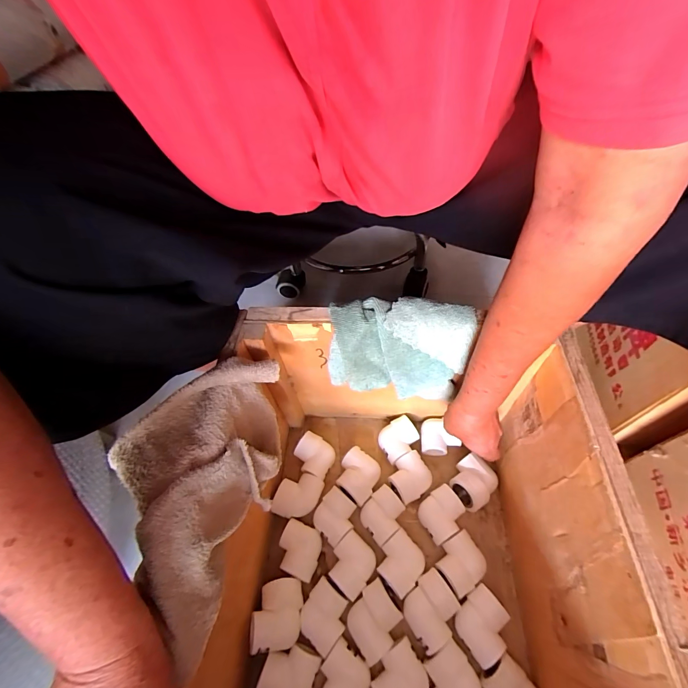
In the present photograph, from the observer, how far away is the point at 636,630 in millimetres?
220

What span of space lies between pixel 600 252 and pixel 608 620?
264mm

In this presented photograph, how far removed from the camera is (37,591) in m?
0.161

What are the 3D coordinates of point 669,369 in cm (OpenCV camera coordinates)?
(35.6, 2.8, 37.5)

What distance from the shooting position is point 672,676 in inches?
7.66

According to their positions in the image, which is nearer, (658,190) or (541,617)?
(658,190)

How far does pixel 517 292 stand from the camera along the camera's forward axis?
249 mm

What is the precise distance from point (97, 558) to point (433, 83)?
28.9 centimetres

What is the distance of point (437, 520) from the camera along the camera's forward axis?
1.448 feet

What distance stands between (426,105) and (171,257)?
0.506 ft

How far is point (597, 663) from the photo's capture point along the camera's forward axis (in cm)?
26.1

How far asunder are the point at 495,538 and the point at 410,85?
0.504 m

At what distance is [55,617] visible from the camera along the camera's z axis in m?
0.167

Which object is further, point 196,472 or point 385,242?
point 385,242

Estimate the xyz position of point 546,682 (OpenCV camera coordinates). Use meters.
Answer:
(0.200, 0.335, 0.340)

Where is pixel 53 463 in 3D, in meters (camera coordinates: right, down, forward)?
(-0.152, 0.062, 0.179)

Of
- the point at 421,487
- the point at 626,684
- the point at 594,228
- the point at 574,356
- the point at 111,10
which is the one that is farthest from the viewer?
the point at 421,487

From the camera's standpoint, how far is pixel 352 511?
46.1cm

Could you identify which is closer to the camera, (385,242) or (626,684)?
(626,684)

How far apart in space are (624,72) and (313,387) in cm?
41.2

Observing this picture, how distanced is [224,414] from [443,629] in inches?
13.45

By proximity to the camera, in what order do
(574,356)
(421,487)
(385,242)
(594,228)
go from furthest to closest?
(385,242)
(421,487)
(574,356)
(594,228)

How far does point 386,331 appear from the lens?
34.0 cm
